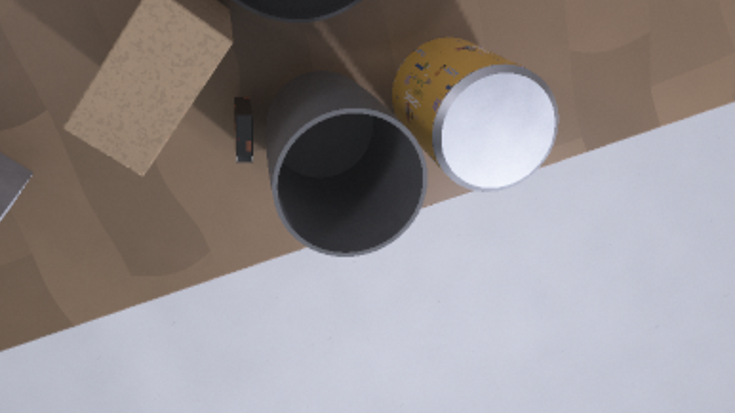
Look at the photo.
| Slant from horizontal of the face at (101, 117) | 0 deg |
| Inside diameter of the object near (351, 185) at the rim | 3 in |
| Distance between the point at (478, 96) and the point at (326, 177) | 6 in |
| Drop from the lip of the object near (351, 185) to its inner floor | 5 in |
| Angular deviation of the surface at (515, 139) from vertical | 90 deg |
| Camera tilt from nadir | 24 deg |
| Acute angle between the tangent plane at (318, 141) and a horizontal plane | 0 deg |
